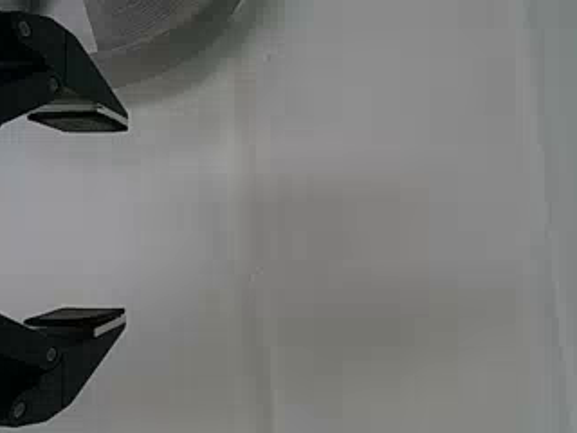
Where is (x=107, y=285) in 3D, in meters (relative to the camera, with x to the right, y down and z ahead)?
(-0.134, 0.052, 0.289)

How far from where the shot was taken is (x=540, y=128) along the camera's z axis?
36.3cm

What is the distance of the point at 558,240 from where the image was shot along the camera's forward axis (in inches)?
14.37

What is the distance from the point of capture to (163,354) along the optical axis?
0.973 feet

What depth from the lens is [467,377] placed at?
0.344 m

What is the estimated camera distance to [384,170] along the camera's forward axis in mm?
329

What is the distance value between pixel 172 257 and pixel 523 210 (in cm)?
31.6

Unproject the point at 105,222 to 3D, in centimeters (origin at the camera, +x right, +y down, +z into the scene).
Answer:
(-13.5, 0.5, 28.9)

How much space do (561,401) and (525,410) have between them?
0.133 feet

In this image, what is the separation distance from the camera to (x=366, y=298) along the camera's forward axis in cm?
32.6

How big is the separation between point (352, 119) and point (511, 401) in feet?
0.972

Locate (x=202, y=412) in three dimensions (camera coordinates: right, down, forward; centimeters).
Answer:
(-6.7, 15.2, 30.1)

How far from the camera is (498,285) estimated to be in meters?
0.351

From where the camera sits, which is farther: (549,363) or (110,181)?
(549,363)

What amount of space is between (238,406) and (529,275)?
0.286 m

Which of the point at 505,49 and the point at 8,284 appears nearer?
the point at 8,284

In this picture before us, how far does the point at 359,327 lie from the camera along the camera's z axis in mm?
325

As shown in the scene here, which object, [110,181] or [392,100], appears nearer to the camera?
[110,181]

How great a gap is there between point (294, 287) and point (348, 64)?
0.191 metres

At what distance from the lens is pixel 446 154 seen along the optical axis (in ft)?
1.121

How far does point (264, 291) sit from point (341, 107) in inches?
6.43
